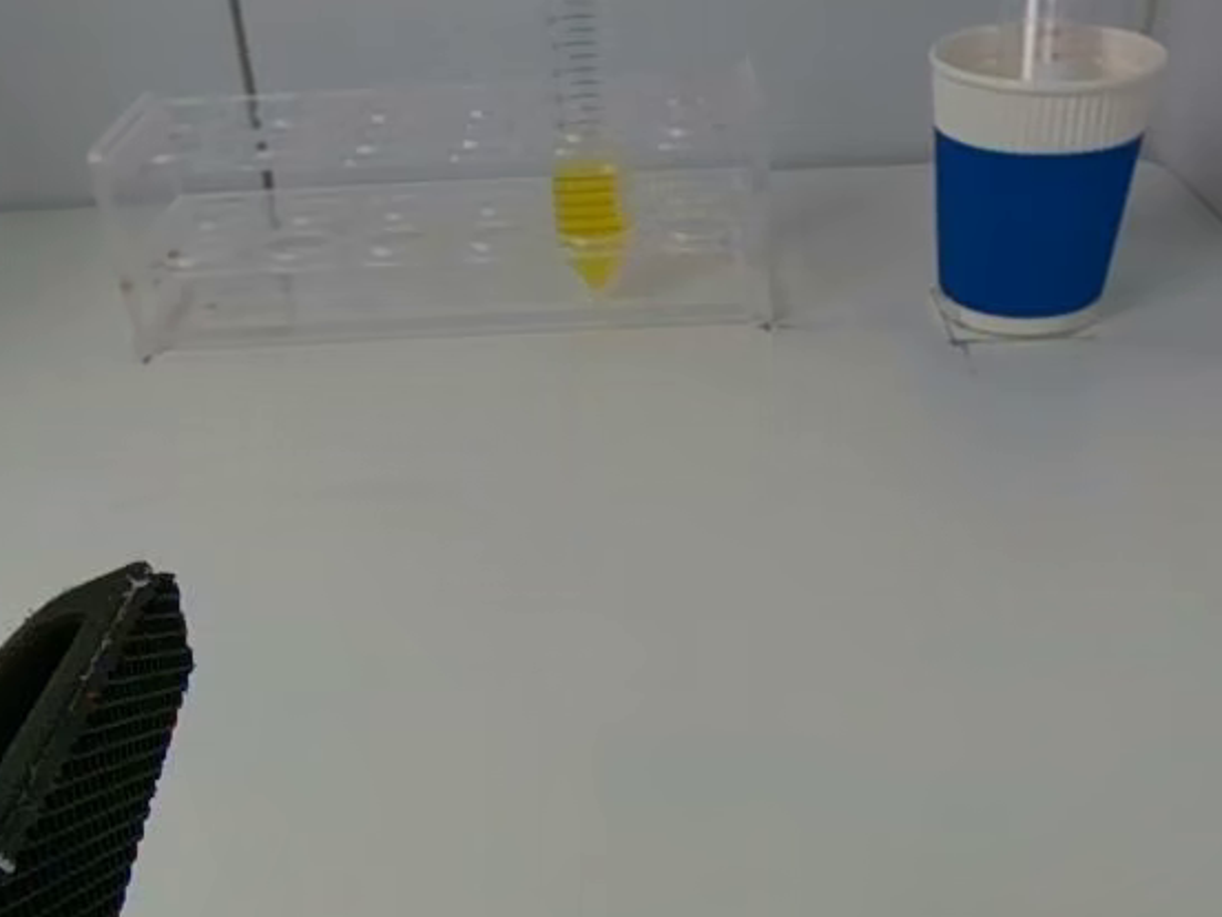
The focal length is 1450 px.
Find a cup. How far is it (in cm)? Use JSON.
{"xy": [1041, 125], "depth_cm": 45.8}
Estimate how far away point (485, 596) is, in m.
0.396
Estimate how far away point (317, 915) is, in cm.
30.4
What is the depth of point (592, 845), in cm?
31.7
